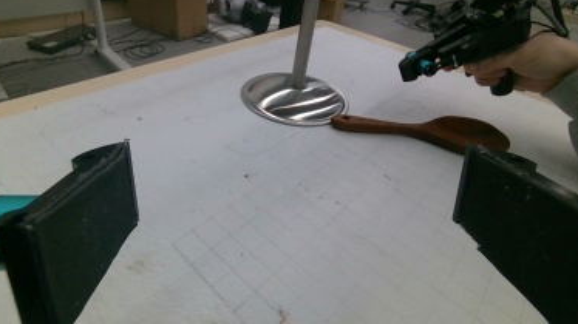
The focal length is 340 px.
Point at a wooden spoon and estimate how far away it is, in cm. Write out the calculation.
Pixel: (450, 131)
Endpoints: (331, 119), (509, 141)
Apparent size = sqrt((509 - 331)^2 + (141 - 119)^2) = 179 px
Physical size: about 22.3 cm
Depth = focal length * physical size / apparent size = 340 * 22.3 / 179 = 42.4 cm
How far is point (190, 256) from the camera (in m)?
0.25
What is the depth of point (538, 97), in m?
0.56
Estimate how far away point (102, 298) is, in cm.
22.2
